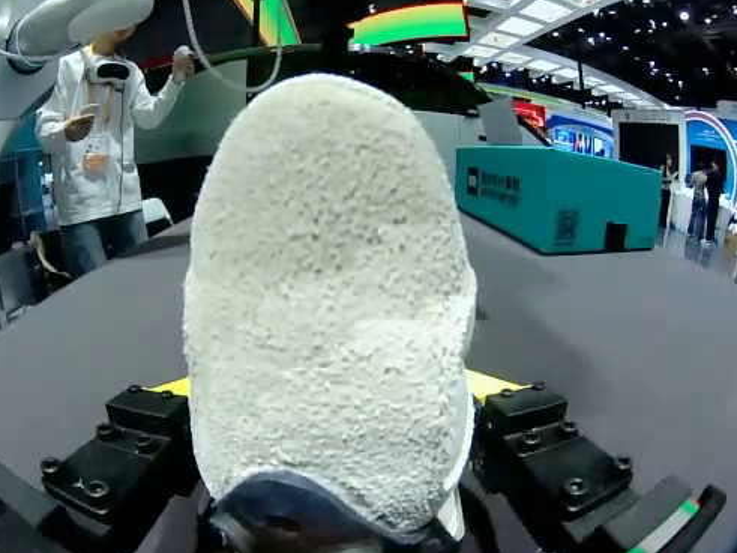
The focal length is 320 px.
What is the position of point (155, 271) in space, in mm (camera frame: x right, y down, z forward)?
(-256, -3, 322)

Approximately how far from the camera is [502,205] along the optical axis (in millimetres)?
488

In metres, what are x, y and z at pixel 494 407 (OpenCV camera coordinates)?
(0.034, 0.035, 0.075)

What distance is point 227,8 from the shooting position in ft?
11.342

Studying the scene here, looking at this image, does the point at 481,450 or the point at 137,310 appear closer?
the point at 481,450

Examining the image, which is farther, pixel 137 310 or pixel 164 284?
pixel 164 284

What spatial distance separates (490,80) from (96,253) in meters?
7.333

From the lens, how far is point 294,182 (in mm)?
55

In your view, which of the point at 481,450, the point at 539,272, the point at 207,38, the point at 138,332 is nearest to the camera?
the point at 481,450

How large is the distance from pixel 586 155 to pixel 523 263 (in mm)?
181

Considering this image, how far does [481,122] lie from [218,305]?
281.9cm

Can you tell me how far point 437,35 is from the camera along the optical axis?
4.800 meters

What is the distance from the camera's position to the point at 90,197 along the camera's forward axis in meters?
0.707

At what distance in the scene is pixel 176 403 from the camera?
0.069 m

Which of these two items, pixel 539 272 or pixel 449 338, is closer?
pixel 449 338

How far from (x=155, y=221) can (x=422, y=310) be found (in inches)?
71.03

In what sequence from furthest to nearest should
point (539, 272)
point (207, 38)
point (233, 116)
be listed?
point (207, 38)
point (233, 116)
point (539, 272)

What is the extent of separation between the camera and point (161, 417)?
62 mm

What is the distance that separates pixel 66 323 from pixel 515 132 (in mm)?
942

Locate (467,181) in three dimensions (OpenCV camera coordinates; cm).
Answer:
(21.0, -19.5, 62.1)

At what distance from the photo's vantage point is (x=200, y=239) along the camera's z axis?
58 millimetres

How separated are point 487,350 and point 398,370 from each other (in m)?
0.164

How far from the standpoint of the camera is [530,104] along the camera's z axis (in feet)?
18.429
